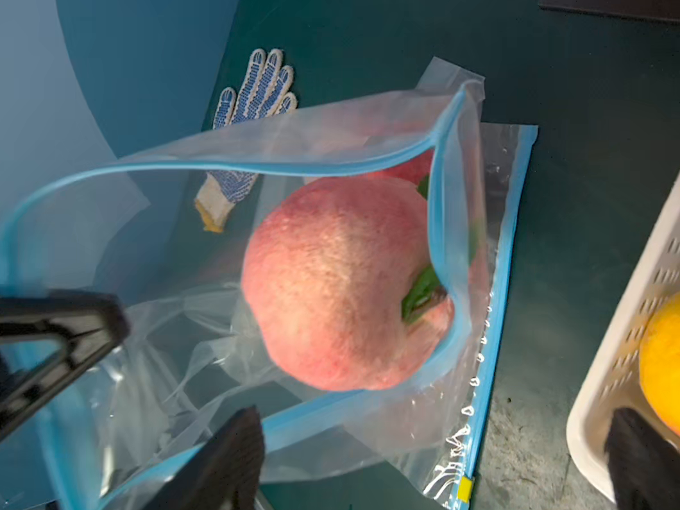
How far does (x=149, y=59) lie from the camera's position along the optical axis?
633mm

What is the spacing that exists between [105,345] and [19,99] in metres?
0.561

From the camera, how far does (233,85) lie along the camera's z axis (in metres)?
0.608

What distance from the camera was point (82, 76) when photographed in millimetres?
604

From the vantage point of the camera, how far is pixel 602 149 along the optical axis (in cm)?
25.3

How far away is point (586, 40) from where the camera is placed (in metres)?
0.261

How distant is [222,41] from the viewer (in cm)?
66.6

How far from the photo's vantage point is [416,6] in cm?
37.6

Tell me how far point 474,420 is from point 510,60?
0.253m

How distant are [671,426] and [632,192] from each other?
127 millimetres

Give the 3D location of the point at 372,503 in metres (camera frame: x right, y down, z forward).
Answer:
(0.031, 0.189, 0.386)

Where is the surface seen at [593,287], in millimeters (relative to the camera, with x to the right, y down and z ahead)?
(163, 20, 257)

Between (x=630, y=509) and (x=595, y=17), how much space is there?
0.288 meters

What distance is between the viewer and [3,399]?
0.150 metres

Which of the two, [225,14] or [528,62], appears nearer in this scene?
[528,62]

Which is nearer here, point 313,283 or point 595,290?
point 313,283

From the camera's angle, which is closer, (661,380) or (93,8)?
(661,380)

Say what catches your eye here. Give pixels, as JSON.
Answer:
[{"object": "pink peach", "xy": [342, 291]}]
